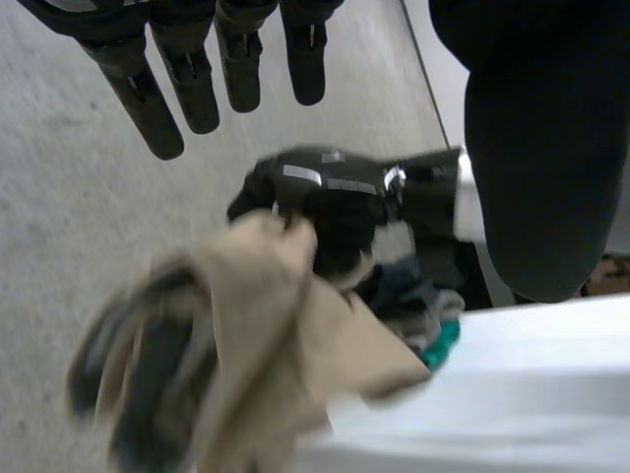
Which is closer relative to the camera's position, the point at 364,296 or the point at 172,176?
the point at 364,296

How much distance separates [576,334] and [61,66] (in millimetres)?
912

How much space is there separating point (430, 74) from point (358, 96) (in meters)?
1.161

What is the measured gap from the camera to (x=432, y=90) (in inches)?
100.41

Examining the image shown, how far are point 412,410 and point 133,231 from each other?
1.799 feet

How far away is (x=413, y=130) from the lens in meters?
2.153

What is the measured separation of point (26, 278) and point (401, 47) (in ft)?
7.691

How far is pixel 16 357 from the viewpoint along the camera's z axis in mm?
518

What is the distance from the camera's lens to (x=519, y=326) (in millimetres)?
606

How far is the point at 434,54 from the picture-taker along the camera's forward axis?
8.198ft

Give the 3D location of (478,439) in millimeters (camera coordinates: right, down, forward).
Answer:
(171, 211, 403)

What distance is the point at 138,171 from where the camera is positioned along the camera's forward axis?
72.9 centimetres

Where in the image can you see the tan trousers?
(286, 345)

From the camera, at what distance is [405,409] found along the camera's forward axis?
499 millimetres

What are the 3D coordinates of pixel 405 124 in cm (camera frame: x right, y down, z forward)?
(47.3, -61.2, 204.9)

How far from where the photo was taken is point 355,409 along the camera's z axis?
53.8 cm

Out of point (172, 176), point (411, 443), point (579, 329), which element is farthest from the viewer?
point (172, 176)

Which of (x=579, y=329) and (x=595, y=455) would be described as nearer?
(x=595, y=455)
